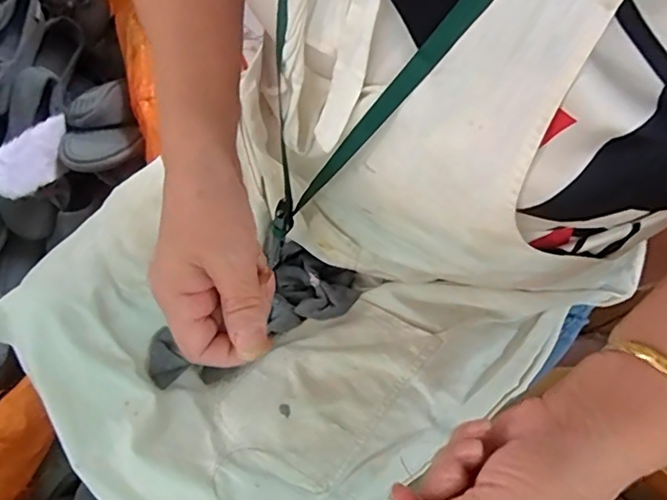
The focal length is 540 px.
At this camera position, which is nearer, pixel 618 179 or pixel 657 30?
pixel 657 30

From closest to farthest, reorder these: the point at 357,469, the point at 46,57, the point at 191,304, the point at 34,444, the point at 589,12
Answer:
1. the point at 589,12
2. the point at 191,304
3. the point at 357,469
4. the point at 34,444
5. the point at 46,57

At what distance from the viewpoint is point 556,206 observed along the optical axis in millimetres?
233

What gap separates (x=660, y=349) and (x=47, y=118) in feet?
2.43

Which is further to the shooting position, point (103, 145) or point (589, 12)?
point (103, 145)

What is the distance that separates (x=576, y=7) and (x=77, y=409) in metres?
0.40

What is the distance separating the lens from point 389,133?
267 millimetres

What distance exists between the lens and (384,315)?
430 millimetres

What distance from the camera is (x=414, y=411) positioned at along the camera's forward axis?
16.02 inches

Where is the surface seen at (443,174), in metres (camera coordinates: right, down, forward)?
(0.051, -0.036, 0.262)

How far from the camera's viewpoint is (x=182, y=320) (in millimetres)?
295

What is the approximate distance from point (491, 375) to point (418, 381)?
0.06 m

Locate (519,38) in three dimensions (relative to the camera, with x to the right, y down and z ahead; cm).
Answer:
(6.3, -7.2, 19.2)

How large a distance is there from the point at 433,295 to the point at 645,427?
0.547 feet

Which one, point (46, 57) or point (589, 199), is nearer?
point (589, 199)

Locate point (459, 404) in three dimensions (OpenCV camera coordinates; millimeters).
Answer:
(91, 113, 408)

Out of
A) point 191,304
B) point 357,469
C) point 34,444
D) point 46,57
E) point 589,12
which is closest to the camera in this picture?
point 589,12

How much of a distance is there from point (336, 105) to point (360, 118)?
1.5 cm

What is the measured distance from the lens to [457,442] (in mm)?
318

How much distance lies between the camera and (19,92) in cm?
74.2

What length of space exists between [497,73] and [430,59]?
30 mm

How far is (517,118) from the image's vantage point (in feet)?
0.69

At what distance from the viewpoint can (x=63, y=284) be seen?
417mm
